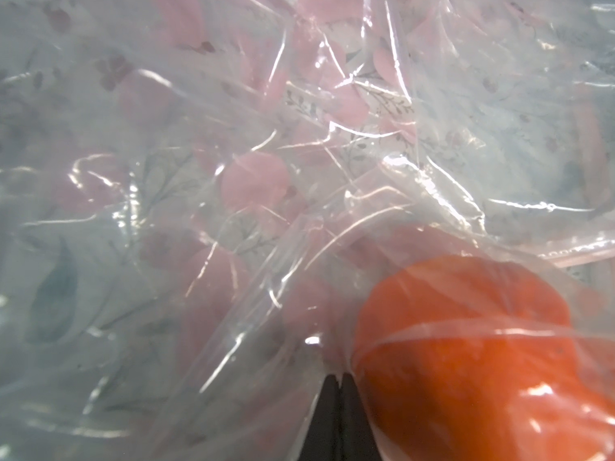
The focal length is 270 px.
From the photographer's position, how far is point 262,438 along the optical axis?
4.24 inches

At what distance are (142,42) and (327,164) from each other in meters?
0.101

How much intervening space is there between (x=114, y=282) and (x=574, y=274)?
23.4 cm

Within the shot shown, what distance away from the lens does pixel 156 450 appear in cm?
10.3

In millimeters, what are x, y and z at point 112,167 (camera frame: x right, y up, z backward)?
(-79, 24, -123)

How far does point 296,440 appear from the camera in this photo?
109 millimetres

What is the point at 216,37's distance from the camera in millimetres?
144

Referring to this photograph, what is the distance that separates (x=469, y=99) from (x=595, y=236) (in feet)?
0.378

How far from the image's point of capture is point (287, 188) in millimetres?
132

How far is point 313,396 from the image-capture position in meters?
0.113

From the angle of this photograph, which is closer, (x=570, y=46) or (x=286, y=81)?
(x=286, y=81)

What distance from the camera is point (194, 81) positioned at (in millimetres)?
137

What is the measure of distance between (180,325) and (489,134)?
0.627ft

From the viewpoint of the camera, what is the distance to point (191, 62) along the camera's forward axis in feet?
0.457

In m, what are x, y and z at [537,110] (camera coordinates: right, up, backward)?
(0.157, 0.077, -0.171)

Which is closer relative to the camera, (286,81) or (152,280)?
(152,280)

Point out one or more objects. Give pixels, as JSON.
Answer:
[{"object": "orange", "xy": [475, 361]}]

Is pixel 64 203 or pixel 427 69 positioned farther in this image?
pixel 427 69
